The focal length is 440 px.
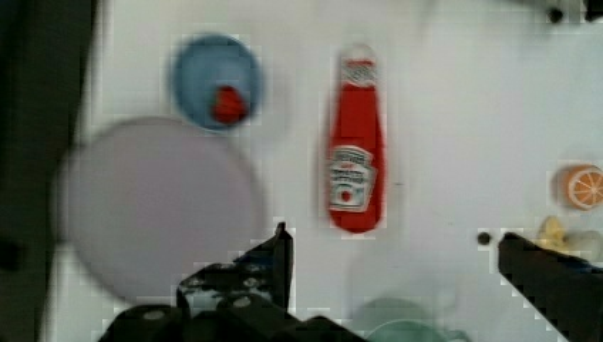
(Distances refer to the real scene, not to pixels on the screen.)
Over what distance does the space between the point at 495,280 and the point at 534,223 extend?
0.088 m

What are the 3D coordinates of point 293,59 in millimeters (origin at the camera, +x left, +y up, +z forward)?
(18, 134, 552)

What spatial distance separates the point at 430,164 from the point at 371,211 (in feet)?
0.331

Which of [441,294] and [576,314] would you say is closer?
[576,314]

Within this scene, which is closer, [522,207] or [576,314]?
[576,314]

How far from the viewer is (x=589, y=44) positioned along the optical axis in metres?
0.565

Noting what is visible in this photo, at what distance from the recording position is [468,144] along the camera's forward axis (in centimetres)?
56.1

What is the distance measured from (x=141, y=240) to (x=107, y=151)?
0.112 meters

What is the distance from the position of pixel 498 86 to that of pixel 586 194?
0.564 ft

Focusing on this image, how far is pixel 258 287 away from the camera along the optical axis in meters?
0.114

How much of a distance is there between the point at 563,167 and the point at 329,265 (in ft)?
1.064

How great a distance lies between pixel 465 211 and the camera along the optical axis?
560 millimetres

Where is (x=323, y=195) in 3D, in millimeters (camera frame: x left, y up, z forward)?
(-20, -38, 555)

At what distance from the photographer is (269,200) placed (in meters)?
0.551

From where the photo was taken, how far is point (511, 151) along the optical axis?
0.562m

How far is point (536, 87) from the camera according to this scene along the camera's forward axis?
564 millimetres

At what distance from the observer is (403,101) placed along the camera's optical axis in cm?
56.0

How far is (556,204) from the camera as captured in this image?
560 millimetres

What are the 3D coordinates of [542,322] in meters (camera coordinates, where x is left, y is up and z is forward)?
(-0.295, -0.197, 0.553)

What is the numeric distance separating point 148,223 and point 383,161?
0.966 feet
